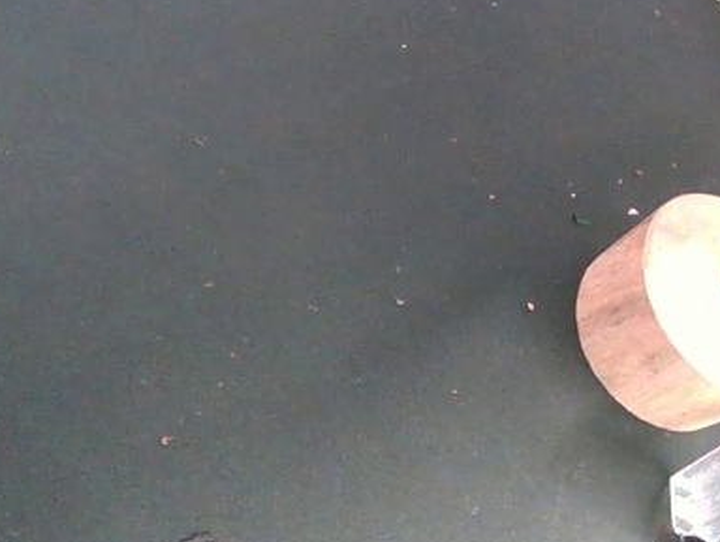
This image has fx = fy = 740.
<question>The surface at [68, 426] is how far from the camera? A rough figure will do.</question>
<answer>Roughly 24 centimeters.</answer>
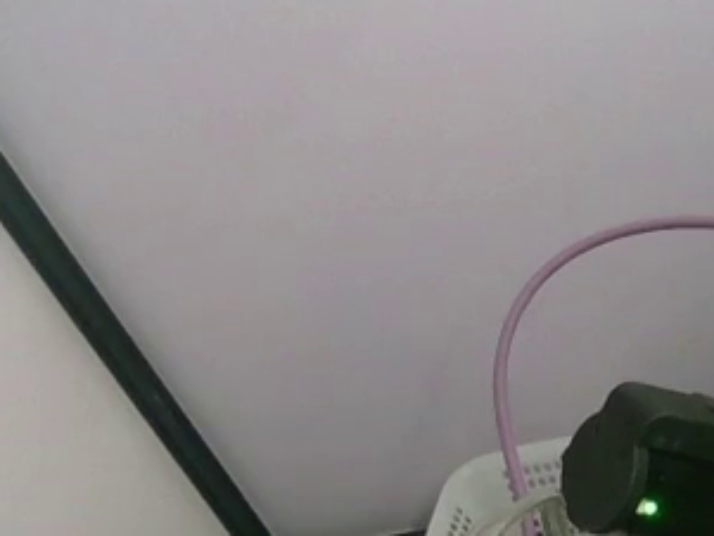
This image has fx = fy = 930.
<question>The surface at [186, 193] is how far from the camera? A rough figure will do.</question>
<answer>Roughly 92 centimeters.</answer>
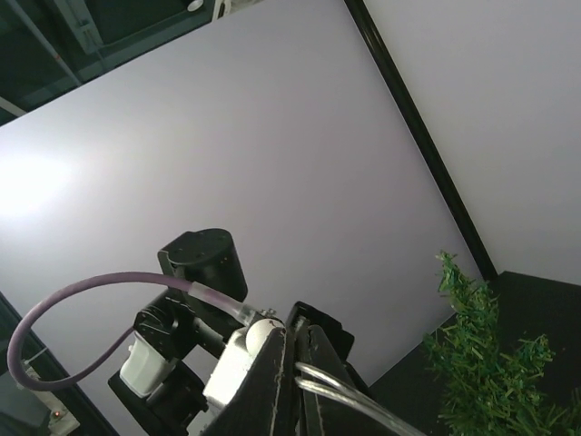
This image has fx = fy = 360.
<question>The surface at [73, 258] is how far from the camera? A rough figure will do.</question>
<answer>Roughly 73 centimeters.</answer>
